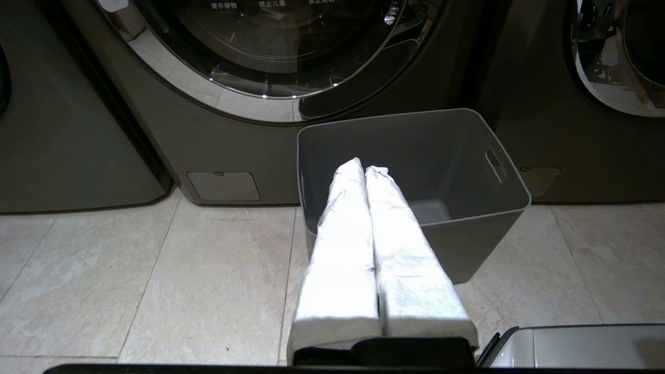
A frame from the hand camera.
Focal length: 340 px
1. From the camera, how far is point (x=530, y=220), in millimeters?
847 mm
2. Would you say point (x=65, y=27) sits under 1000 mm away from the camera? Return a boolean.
true
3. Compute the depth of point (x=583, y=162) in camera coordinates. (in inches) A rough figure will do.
29 in
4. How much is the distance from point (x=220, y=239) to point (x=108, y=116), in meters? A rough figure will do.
0.37 m
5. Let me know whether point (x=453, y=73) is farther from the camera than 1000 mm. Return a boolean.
false
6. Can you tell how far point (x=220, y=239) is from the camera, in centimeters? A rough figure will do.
85 cm
